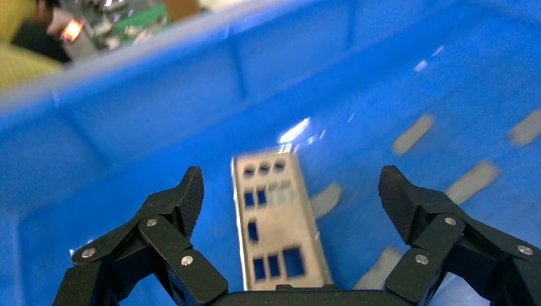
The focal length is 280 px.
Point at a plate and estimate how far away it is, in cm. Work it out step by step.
Pixel: (275, 224)
Endpoints: (237, 225), (314, 216)
Apparent size = sqrt((314 - 237)^2 + (225 - 216)^2) = 78 px
Actual size: about 4.9 cm
Distance from the camera = focal length * actual size / apparent size = 280 * 4.9 / 78 = 17.6 cm
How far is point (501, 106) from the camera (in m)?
0.229
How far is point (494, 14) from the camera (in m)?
0.313
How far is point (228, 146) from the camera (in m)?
0.226
